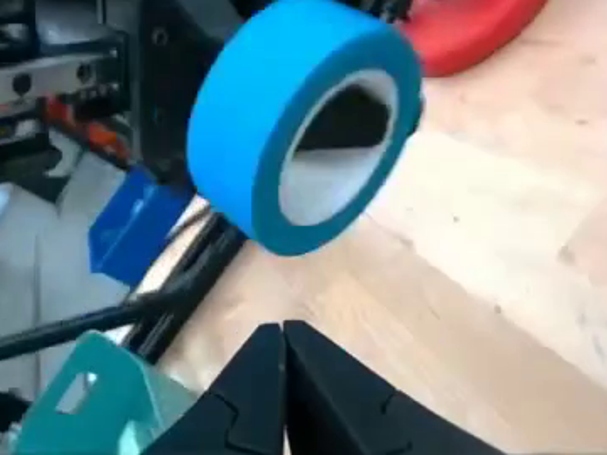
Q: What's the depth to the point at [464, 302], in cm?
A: about 38.6 centimetres
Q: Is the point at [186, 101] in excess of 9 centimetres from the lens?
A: yes
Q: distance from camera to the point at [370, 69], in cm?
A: about 13.6 centimetres
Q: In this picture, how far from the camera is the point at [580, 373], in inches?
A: about 12.4 inches
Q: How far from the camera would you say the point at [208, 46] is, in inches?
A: about 6.6 inches
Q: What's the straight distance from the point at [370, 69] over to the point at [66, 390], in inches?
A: about 20.6 inches
